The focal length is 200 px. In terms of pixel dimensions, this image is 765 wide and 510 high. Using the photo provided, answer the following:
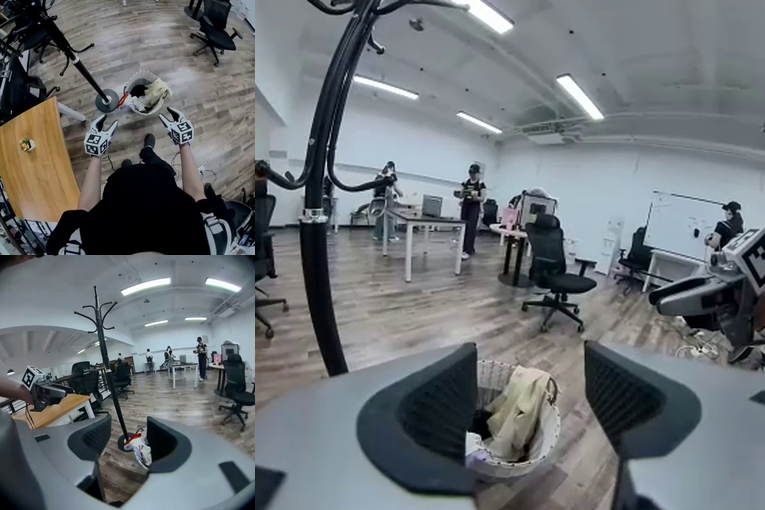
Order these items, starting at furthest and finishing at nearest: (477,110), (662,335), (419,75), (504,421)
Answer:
1. (477,110)
2. (419,75)
3. (662,335)
4. (504,421)

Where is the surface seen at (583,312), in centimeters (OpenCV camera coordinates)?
(85.2, 68.0, 224.0)

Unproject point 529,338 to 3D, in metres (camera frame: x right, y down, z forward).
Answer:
(0.159, 0.707, 1.653)

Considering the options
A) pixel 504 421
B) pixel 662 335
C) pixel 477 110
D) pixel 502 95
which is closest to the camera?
pixel 504 421

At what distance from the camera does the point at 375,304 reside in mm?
1697

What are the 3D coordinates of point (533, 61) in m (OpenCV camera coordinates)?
(0.327, -3.160, 2.536)

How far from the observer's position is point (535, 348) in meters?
1.519

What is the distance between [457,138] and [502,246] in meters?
3.235

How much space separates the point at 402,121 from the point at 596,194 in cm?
482.3

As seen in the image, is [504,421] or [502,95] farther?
[502,95]

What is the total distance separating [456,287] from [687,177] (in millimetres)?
4331

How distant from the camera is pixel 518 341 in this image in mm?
1596

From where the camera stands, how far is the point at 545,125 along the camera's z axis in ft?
13.620

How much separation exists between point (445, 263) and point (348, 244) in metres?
1.833

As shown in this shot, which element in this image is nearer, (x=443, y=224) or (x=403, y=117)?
(x=443, y=224)

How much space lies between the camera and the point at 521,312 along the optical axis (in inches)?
81.38

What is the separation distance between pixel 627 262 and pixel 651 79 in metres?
3.253

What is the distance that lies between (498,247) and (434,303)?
2.975m

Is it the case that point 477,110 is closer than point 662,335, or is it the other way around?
point 662,335

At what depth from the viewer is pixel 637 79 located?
90.99 inches

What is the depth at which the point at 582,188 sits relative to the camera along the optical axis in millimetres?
4344

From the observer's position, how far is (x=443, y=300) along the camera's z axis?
2038 millimetres

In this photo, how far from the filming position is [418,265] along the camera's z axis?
112.91 inches
